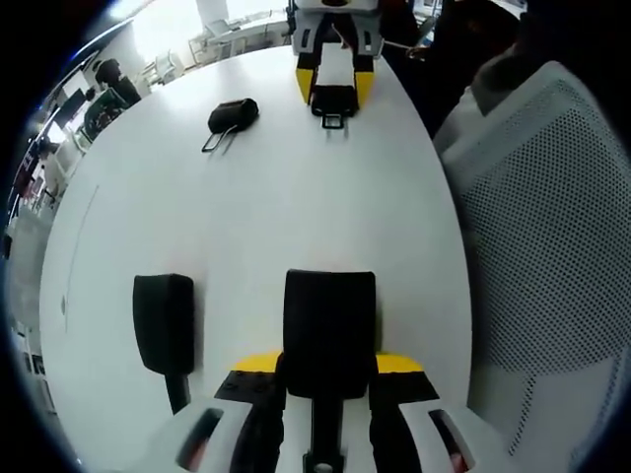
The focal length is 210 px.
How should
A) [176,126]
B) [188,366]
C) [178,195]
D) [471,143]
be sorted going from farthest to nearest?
[176,126] > [178,195] > [471,143] > [188,366]

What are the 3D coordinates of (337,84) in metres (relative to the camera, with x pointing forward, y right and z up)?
(0.224, 0.017, 0.234)

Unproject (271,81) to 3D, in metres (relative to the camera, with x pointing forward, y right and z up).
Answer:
(0.234, -0.083, 0.262)

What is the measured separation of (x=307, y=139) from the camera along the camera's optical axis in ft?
0.599

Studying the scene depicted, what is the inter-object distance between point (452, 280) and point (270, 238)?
14.1 cm

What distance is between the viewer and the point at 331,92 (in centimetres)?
18.1

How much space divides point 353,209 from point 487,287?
0.135 metres

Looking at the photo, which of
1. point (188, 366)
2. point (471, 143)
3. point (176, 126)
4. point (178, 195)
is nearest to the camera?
point (188, 366)

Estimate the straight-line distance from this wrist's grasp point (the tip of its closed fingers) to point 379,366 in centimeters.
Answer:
3.7

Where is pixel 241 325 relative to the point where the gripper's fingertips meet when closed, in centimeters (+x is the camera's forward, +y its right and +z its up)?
(1.5, -6.2, 0.7)

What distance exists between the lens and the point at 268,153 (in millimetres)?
178

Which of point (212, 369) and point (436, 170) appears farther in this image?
point (436, 170)

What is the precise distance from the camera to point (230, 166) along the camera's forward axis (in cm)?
17.5

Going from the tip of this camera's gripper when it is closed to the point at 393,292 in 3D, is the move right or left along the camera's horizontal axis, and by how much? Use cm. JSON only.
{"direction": "right", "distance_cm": 4.3}

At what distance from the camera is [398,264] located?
0.468ft

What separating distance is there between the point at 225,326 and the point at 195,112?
1.001 ft

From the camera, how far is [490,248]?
138 millimetres

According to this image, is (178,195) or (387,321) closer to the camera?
(387,321)

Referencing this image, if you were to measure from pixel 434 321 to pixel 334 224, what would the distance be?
0.337 feet

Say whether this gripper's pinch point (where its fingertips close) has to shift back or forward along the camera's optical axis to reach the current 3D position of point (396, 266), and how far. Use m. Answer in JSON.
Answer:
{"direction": "forward", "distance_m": 0.027}

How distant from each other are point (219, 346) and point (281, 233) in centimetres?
9.6

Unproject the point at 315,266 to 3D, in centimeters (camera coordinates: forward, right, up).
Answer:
(14.3, -0.7, -1.0)

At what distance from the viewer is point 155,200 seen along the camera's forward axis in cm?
16.7

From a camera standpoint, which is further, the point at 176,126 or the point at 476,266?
the point at 176,126

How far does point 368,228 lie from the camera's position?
15.2 cm

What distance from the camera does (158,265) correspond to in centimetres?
14.4

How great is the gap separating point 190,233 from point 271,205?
77 millimetres
